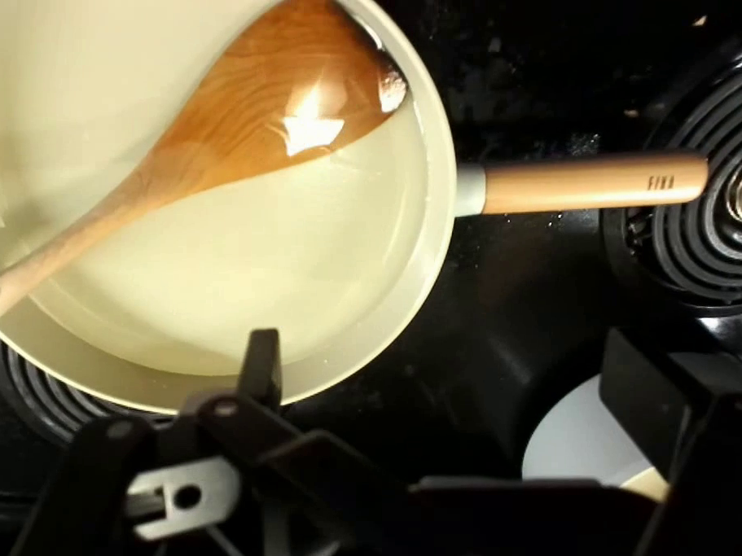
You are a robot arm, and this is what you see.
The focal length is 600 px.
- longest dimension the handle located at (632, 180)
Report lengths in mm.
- I'd put the handle located at (632, 180) at 157 mm.
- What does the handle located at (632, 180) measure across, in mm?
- Around 31 mm, I'd say.
